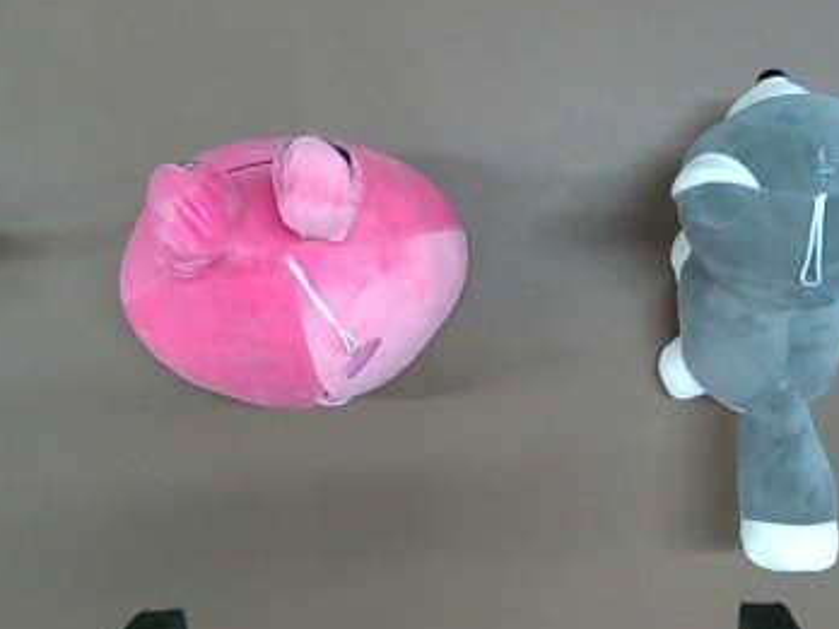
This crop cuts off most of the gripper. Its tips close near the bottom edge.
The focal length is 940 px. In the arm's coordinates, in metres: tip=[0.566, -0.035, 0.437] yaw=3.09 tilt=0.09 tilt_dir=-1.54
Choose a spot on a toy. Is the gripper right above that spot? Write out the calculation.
Toy: at (292, 268)
Spot straight below the gripper: (509, 359)
Gap right in the picture ≈ -0.101 m
Gap up in the picture ≈ 0.062 m
Picture right, in the arm's axes = (cos(yaw), sin(yaw)) = (cos(3.09), sin(3.09)) = (-0.999, 0.052)
Picture up, in the arm's axes = (-sin(yaw), cos(yaw)) = (-0.052, -0.999)
Move = gap right × picture right + gap up × picture up = -0.101 × (-0.999, 0.052) + 0.062 × (-0.052, -0.999) = (0.098, -0.067) m
Target = tip + move = (0.566, -0.035) + (0.098, -0.067) = (0.664, -0.102) m
Distance to move = √(0.098² + (-0.067)²) = 0.119 m
Lined up (within 0.02 m)? 0.119 ≥ 0.02, so no
